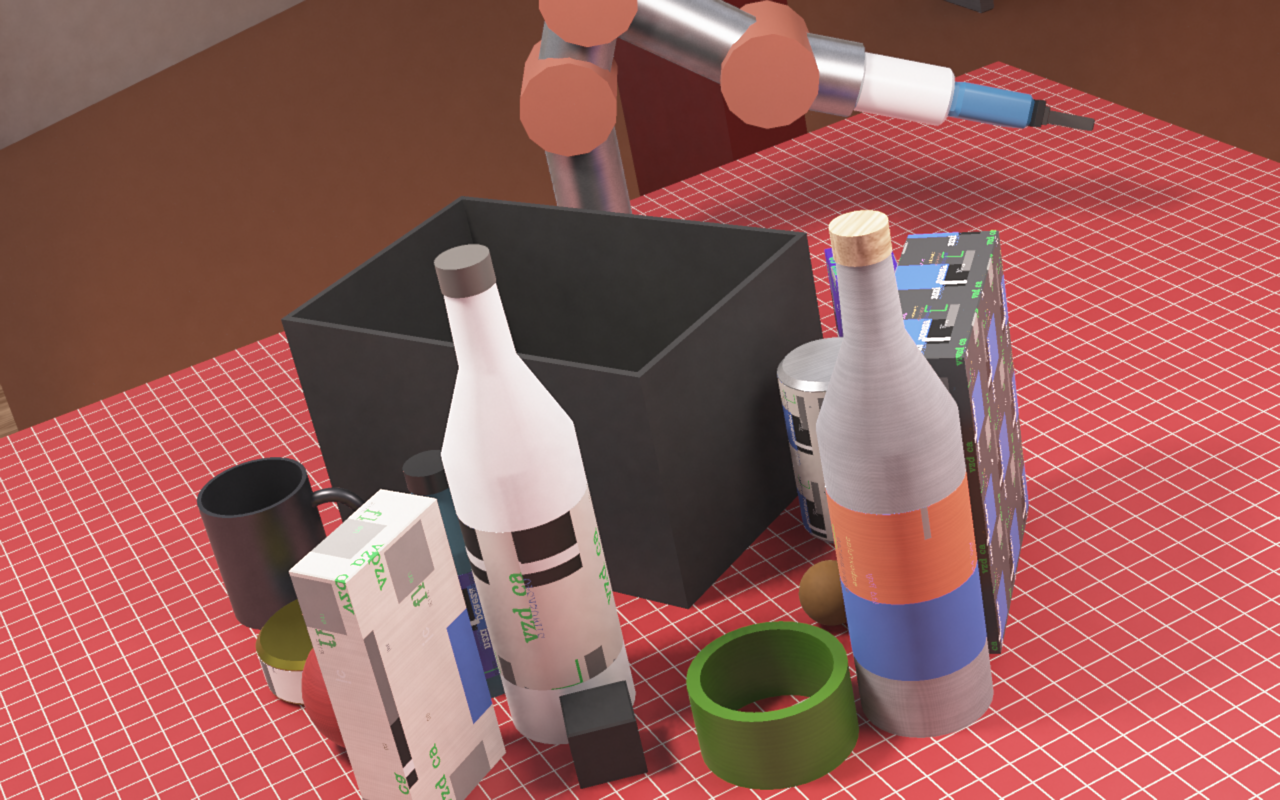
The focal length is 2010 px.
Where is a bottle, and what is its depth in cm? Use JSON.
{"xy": [899, 506], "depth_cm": 105.4}
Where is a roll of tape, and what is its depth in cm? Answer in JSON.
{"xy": [778, 735], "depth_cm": 109.5}
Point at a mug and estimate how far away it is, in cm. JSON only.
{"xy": [265, 533], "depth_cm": 131.4}
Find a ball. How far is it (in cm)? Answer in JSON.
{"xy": [823, 594], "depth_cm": 121.3}
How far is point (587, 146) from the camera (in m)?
1.56
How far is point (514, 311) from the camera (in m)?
1.53
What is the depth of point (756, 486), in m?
1.33
